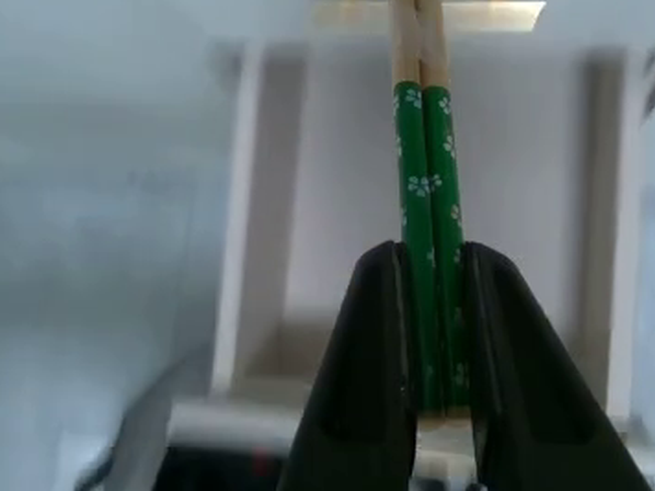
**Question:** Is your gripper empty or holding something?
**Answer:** Holding something

**Question:** closer to camera: the point at (241, 223) or the spot at (78, 252)?
**Answer:** point at (241, 223)

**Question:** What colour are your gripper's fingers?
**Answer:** Your gripper's fingers are black.

**Question:** Is the distance from the camera to the spot at (254, 372) smaller than the distance from the camera to the spot at (92, 322)? Yes or no?
**Answer:** Yes

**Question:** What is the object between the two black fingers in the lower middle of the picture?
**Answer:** It's a pair of chopsticks with a flower pattern.

**Question:** i need the depth for the spot at (168, 480)
Report lengths in meters. Leave out the unit.
**Answer:** 0.824

